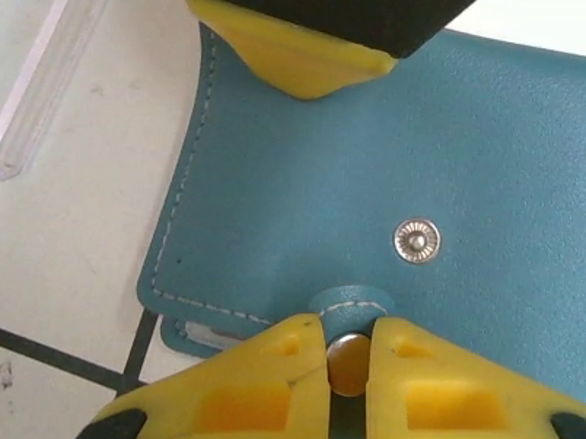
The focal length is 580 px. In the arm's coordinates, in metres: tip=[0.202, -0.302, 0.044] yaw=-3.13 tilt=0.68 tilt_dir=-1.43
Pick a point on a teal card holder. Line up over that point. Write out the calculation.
Teal card holder: at (564, 172)
Going straight down, the gripper lands at: (360, 326)
Gap right in the image ≈ 0.041 m
Gap up in the image ≈ 0.032 m
Image right, in the arm's axes = (cos(yaw), sin(yaw)) = (cos(-3.13), sin(-3.13)) = (-1.000, -0.012)
Image up, in the arm's axes = (-sin(yaw), cos(yaw)) = (0.012, -1.000)
Move = gap right × image right + gap up × image up = 0.041 × (-1.000, -0.012) + 0.032 × (0.012, -1.000) = (-0.041, -0.032) m
New position = tip + move = (0.202, -0.302) + (-0.041, -0.032) = (0.161, -0.334) m
Length of the move = √((-0.041)² + (-0.032)²) = 0.052 m
Lined up already (within 0.02 m)? 0.052 ≥ 0.02, so no
